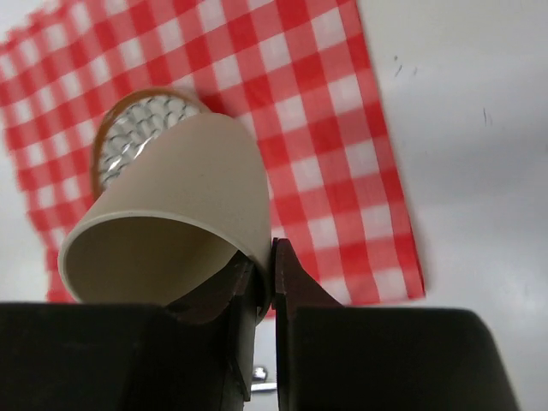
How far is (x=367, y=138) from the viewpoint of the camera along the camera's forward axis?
0.32m

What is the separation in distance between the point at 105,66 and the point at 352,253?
1.217 feet

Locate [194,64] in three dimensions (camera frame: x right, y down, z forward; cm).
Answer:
(-9.7, -15.4, 37.3)

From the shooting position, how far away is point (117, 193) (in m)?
0.12

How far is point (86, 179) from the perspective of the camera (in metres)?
0.45

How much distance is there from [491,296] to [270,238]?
0.28 meters

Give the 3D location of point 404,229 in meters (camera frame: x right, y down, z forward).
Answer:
(0.115, 0.024, 0.315)

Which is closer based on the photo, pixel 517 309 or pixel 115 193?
pixel 115 193

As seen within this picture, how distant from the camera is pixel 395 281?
1.050 ft

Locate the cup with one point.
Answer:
[171, 223]

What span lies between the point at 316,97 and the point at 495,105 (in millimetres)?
158

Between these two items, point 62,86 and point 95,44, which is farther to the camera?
point 62,86

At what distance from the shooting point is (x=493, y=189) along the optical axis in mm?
296

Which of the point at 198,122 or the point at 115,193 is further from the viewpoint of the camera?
the point at 198,122

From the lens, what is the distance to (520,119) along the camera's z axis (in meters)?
0.28

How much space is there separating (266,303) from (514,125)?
301 mm

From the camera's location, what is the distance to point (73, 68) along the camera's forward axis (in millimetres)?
432

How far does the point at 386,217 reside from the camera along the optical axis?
325 mm
